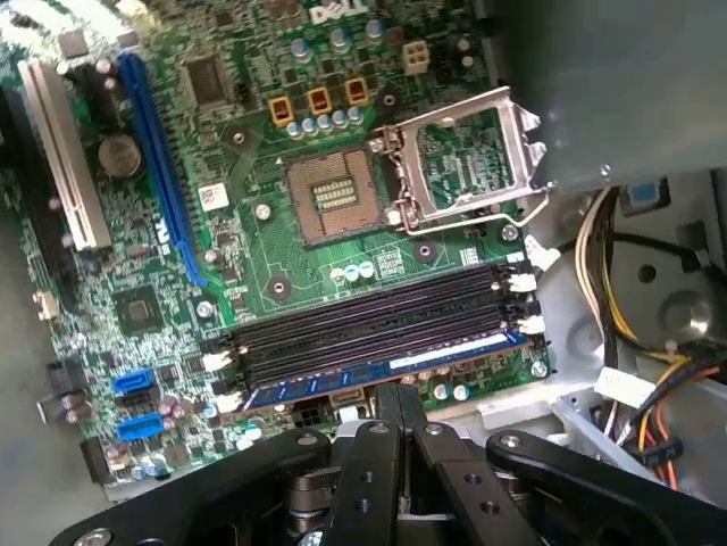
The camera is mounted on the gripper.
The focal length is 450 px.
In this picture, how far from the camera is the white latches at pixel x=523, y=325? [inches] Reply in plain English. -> The camera is separated from the white latches at pixel x=523, y=325 by 8.5 in.
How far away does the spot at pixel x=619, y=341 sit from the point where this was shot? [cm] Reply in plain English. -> Measured from the camera, the spot at pixel x=619, y=341 is 23.4 cm away.
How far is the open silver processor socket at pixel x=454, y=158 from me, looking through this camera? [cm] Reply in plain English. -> The estimated depth of the open silver processor socket at pixel x=454, y=158 from the camera is 22.0 cm.
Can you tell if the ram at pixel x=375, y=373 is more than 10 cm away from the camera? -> Yes.
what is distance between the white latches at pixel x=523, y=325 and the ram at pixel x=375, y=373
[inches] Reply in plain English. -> In the real scene, the white latches at pixel x=523, y=325 and the ram at pixel x=375, y=373 are separated by 2.9 in, point to point.
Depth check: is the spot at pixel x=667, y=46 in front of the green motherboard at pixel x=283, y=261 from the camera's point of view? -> Yes.
